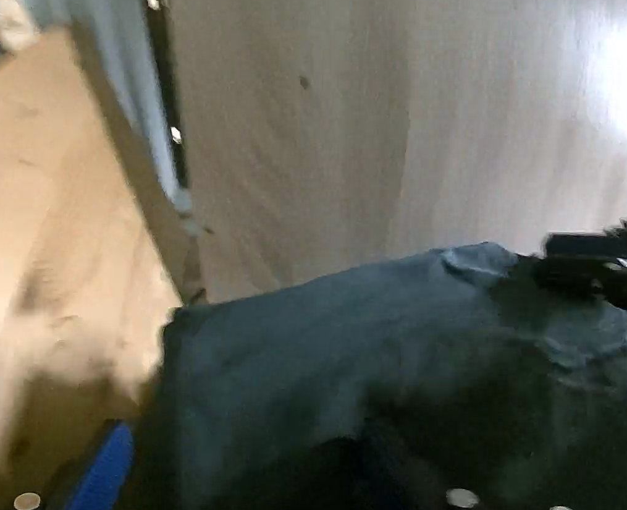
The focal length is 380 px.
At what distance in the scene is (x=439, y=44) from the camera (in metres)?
0.254

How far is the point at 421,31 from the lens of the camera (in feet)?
0.810

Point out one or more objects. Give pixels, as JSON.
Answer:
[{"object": "dark garment", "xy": [406, 397]}]

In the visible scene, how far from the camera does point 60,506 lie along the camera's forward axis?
0.179ft

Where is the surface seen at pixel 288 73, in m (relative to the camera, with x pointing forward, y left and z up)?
(0.260, 0.013, 0.136)

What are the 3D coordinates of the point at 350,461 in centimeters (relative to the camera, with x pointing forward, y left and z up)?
(10.5, -1.4, -6.3)

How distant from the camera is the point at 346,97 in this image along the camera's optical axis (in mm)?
278

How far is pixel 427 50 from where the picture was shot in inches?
10.11

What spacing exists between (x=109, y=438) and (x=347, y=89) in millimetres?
273

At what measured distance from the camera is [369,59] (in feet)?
0.851

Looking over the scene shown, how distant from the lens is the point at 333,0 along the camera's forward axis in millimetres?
228

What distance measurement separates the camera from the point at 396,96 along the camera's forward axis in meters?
0.281
